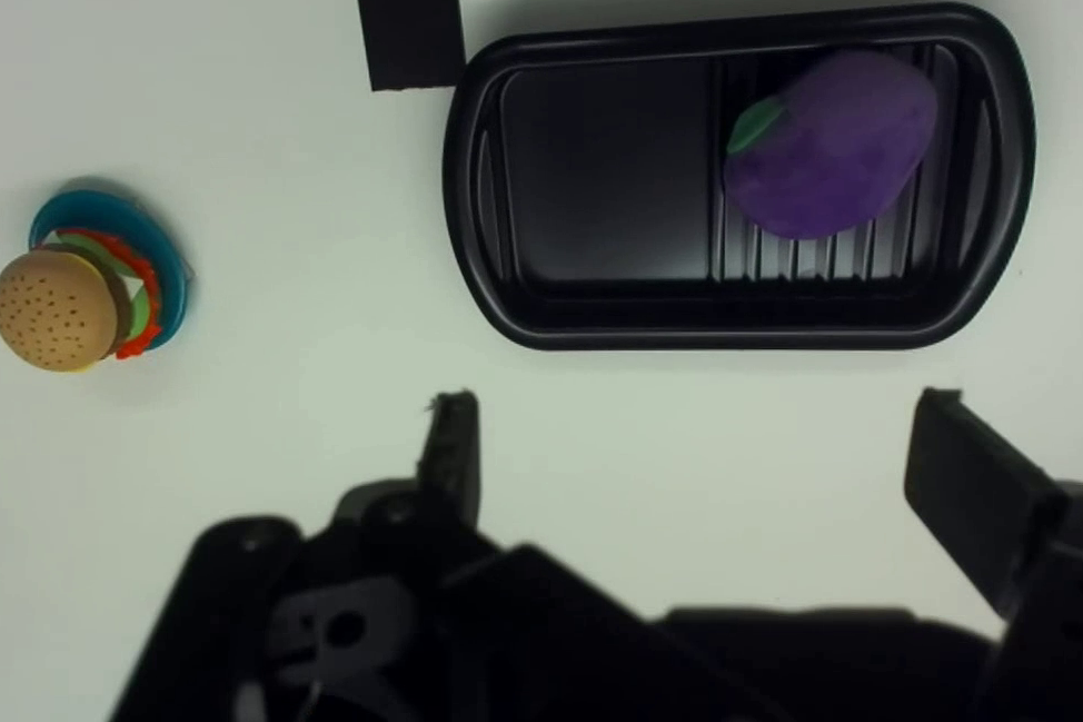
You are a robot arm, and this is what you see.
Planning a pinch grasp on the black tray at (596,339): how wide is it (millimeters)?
155 mm
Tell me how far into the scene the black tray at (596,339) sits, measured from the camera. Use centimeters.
41.8 cm
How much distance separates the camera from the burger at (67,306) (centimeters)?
42.6 cm
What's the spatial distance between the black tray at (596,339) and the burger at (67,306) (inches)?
10.9 in
